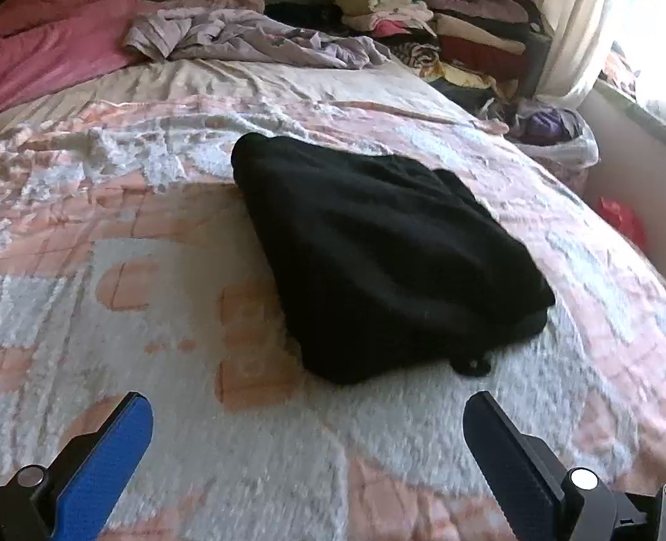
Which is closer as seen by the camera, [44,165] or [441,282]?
[441,282]

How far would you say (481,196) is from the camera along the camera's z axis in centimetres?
45.9

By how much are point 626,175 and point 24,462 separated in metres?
1.944

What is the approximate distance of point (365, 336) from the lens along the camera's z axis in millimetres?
202

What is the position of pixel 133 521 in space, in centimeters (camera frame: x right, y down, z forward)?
(-9.0, 11.5, 13.2)

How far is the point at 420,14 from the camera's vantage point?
140.9 centimetres

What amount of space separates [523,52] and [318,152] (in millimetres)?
1795

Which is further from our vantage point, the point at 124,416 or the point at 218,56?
the point at 218,56

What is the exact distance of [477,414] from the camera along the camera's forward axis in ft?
0.333

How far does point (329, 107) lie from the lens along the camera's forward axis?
2.052 feet

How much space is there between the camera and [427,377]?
234 millimetres

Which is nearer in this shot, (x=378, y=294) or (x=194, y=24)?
(x=378, y=294)

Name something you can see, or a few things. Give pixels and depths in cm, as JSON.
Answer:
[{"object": "folded black garment", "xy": [381, 263], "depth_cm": 22.8}, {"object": "crumpled lilac garment", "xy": [256, 35], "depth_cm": 83.2}]

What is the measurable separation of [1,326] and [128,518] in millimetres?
167

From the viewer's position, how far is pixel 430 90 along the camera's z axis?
916 mm

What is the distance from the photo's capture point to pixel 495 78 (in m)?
1.582

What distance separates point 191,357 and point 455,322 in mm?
159

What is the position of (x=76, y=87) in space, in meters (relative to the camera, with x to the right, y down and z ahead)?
(-0.529, -0.401, 0.612)
